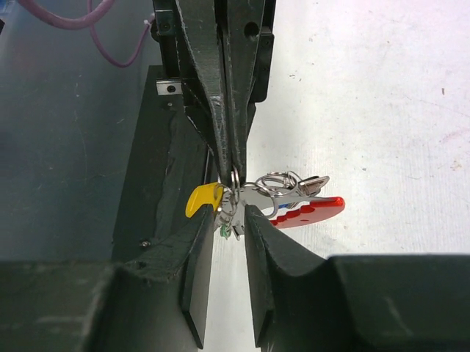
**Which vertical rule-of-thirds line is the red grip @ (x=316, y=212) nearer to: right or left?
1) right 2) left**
1)

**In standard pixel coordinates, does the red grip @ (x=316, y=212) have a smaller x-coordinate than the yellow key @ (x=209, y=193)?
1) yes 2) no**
2)

